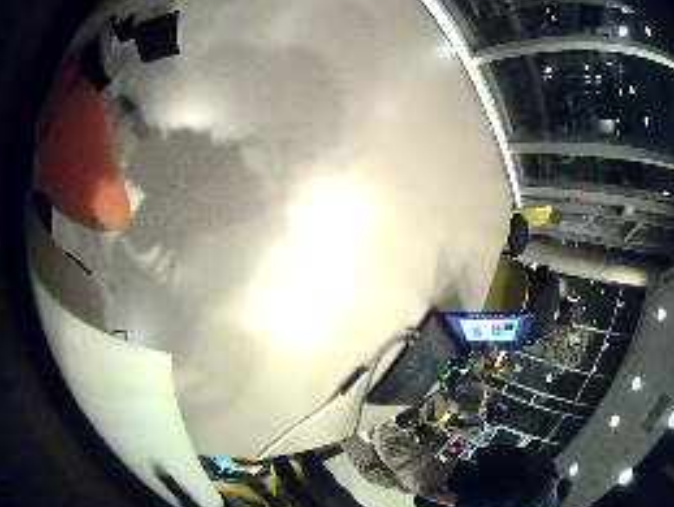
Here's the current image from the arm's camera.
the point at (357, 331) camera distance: 30.8 centimetres
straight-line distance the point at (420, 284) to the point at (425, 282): 1.7 centimetres
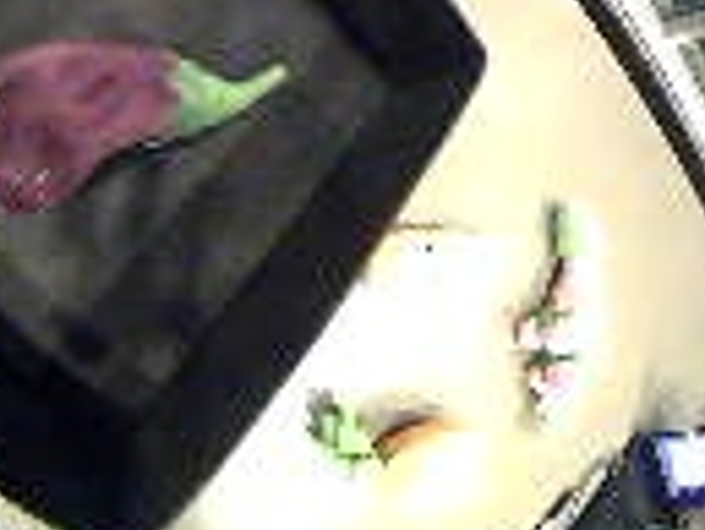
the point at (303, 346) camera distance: 22.6 centimetres
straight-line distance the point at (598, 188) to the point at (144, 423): 62.7 centimetres
